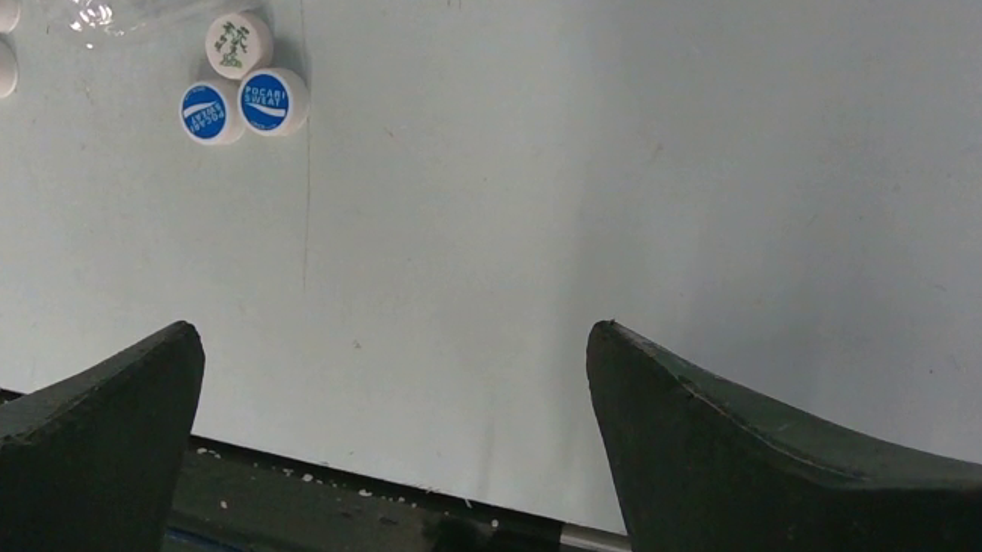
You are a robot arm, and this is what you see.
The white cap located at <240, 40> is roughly 0.032 m across.
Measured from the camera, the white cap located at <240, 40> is 0.290 m away.
